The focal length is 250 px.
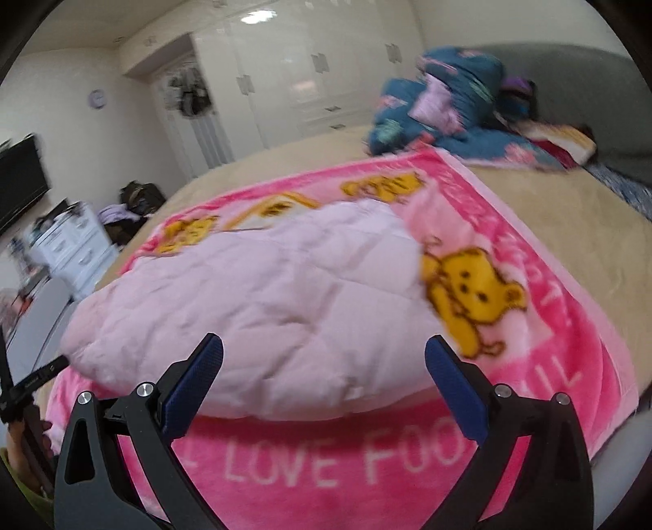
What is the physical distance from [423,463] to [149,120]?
3802 millimetres

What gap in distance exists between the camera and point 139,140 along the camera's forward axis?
2.09m

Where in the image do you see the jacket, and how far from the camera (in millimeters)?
[265, 310], 222 millimeters

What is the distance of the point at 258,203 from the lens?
2.353 ft

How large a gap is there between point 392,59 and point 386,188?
2517 mm

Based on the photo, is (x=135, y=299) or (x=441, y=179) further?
(x=441, y=179)

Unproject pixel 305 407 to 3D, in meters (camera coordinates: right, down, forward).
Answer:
(-0.014, 0.107, 0.170)

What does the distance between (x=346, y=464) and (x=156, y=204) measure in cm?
248.4

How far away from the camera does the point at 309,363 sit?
18.4cm

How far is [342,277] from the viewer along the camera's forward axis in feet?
0.76

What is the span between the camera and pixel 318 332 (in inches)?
8.09

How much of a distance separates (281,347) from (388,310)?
0.296 feet

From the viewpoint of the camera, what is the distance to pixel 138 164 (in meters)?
2.10

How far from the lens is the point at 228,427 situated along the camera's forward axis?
22.1cm

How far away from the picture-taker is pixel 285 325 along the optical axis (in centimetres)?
21.3

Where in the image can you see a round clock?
[97,99]

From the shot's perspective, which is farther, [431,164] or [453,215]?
[431,164]

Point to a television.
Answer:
(20, 179)

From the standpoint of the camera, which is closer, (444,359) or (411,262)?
(444,359)

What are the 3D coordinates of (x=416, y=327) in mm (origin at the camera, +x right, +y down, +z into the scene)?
(65, 42, 164)
